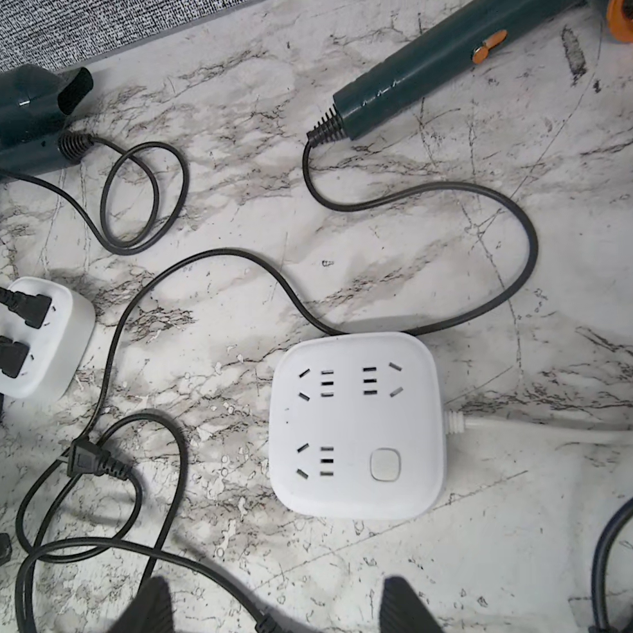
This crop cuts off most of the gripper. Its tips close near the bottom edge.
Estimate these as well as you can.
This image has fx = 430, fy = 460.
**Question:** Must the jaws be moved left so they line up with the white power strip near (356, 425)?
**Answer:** no

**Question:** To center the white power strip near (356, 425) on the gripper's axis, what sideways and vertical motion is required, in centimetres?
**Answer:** 4.4 cm right and 5.2 cm down

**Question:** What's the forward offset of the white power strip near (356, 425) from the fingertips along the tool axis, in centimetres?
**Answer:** 14.2 cm

